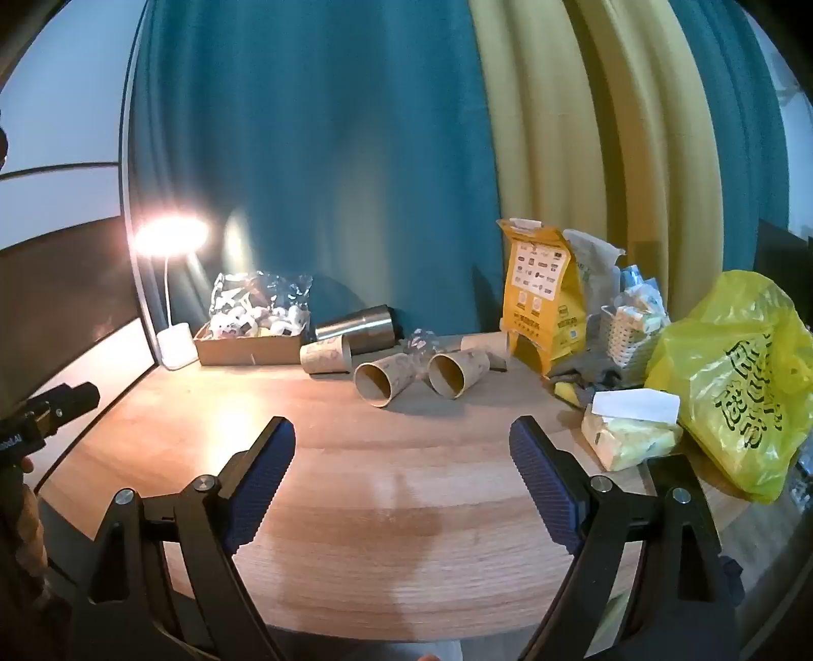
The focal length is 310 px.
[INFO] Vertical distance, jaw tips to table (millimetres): 200
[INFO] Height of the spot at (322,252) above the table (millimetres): 199
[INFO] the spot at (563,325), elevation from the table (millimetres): 103
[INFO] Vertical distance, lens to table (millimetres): 285
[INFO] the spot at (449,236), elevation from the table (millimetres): 218
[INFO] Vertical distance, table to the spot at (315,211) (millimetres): 290
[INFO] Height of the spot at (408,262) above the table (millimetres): 167
